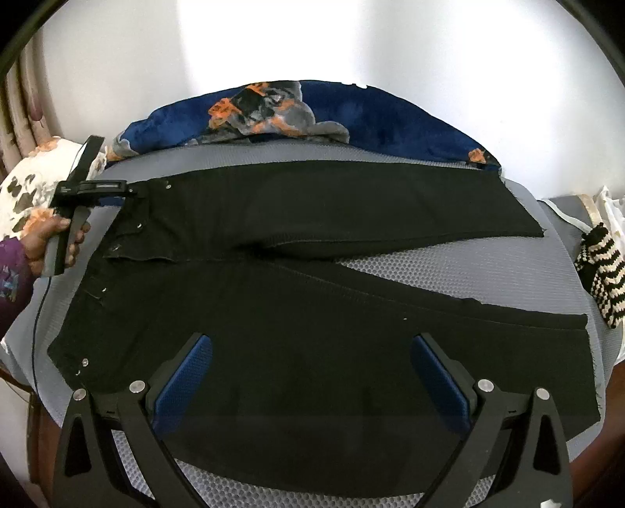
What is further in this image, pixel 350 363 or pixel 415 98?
pixel 415 98

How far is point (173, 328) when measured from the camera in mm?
222

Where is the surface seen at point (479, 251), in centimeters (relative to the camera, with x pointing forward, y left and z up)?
(30.5, -25.6, 1.0)

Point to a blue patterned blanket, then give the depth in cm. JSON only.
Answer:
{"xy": [352, 113], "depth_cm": 36.5}

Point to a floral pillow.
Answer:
(27, 184)

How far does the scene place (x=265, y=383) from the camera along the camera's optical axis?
20.0cm

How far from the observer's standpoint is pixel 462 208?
0.34m

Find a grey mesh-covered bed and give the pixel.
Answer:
(469,270)

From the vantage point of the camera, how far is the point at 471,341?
21.7 cm

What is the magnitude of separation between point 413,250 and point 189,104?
20.01 inches

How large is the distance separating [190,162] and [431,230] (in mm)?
467

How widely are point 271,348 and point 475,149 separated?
1.737 ft

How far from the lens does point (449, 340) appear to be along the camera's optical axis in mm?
221

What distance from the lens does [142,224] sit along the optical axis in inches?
11.95

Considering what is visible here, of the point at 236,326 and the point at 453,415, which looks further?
the point at 236,326

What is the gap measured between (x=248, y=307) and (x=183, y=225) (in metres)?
0.17

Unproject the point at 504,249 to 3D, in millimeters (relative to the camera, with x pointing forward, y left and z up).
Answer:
(307, -319, 14)

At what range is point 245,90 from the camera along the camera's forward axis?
14.46 inches

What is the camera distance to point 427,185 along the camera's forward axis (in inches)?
14.19

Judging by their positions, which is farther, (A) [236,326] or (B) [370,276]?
(B) [370,276]
